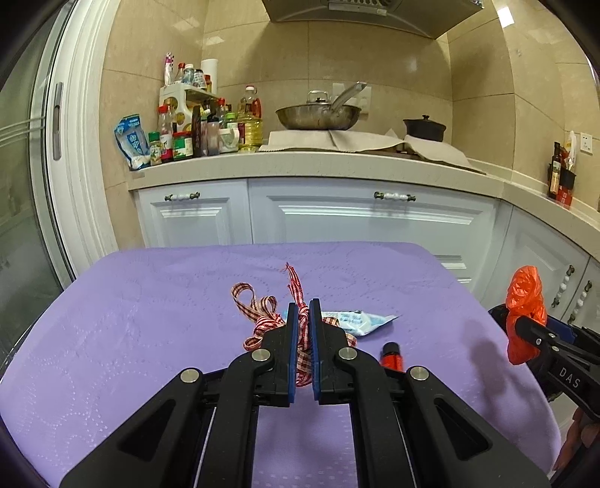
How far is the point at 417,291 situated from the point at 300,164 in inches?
15.62

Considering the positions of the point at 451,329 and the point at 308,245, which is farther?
the point at 308,245

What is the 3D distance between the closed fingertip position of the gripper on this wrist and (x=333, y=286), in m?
0.212

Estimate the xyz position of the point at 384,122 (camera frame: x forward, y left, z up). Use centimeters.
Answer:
(95.1, -40.1, 63.9)

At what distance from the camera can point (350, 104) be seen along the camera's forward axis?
87.8 cm

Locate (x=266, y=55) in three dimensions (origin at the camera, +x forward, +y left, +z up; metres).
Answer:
(0.818, 0.181, 0.971)

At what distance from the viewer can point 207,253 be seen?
0.428 meters

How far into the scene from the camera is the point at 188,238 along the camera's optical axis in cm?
65.1

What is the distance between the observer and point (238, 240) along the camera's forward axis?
2.150 ft

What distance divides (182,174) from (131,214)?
25.5 cm

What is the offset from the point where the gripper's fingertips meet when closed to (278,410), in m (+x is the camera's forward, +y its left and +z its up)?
(0.038, 0.022, -0.105)

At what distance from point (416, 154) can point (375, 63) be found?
69.6 cm

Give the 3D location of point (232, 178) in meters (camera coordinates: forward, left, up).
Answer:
(0.568, 0.188, 0.194)

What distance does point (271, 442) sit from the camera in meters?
0.140

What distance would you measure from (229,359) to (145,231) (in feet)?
2.176

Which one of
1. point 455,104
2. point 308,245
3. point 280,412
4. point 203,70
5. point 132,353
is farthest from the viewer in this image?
point 455,104

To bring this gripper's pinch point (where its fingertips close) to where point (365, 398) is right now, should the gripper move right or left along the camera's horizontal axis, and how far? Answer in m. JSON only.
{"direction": "right", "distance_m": 0.018}

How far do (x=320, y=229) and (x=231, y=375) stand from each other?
584 mm

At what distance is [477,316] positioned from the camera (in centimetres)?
25.5

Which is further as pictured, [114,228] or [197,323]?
[114,228]

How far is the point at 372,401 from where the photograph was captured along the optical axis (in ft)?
0.169

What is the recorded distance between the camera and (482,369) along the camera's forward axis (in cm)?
17.7

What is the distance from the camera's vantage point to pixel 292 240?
25.78 inches

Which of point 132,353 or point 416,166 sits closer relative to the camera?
point 132,353

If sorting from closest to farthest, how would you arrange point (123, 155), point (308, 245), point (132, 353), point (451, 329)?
1. point (132, 353)
2. point (451, 329)
3. point (308, 245)
4. point (123, 155)

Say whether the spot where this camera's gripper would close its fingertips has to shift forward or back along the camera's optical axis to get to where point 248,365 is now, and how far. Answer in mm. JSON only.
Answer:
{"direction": "back", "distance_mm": 62}

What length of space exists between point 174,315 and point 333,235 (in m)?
0.472
